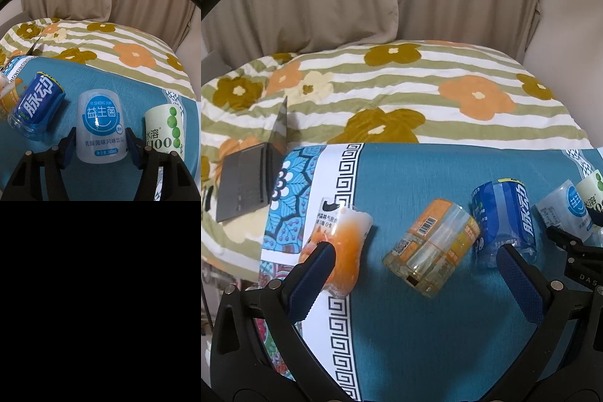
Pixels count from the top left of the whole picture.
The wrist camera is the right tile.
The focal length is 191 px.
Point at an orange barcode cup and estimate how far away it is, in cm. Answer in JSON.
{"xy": [434, 244], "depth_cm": 15.0}
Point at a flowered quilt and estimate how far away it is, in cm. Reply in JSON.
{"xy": [387, 80], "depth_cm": 63.6}
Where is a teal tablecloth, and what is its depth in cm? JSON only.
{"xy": [418, 172], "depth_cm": 24.6}
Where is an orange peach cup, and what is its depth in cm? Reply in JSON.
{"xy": [341, 244], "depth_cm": 15.1}
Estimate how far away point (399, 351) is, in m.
0.15
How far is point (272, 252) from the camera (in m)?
0.18
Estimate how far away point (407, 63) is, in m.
0.69
